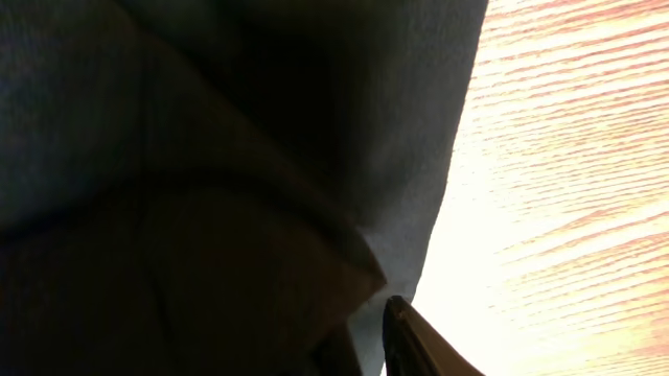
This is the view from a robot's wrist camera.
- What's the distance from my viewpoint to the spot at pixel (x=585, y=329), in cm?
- 19.0 centimeters.
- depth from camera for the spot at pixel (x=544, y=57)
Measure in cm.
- 11.8 centimeters.
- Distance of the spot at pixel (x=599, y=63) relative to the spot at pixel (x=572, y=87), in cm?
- 1.1 centimeters.
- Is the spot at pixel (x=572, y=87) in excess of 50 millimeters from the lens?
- Yep.
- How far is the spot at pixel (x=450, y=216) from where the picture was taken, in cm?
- 14.9 centimeters.
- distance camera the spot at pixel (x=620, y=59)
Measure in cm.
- 11.9 centimeters.
